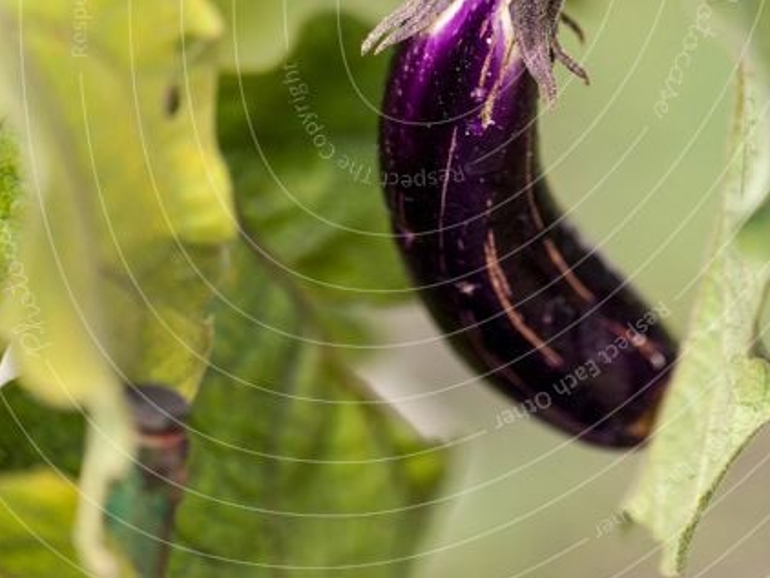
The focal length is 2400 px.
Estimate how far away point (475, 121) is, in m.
0.477
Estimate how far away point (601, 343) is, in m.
0.546
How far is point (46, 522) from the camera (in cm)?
55.2
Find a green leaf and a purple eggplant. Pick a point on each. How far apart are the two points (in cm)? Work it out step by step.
Green leaf: pixel (710, 376), depth ≈ 45.4 cm
Purple eggplant: pixel (491, 108), depth ≈ 47.8 cm
Offset across the image ≈ 6.5 cm
Depth offset = 47.8 - 45.4 = 2.4 cm
Total distance = √(offset across the image² + depth offset²) = √(6.5² + 2.4²) = 6.9 cm
